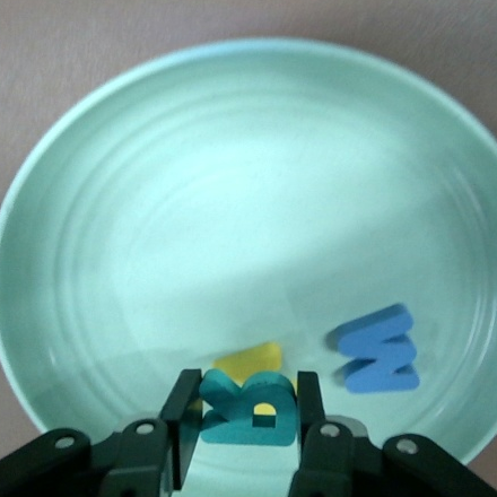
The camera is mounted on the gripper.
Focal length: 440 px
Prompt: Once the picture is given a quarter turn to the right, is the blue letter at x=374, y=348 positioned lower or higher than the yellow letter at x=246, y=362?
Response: lower

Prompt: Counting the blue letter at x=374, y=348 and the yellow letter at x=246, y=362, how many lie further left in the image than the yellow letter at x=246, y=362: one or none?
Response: none

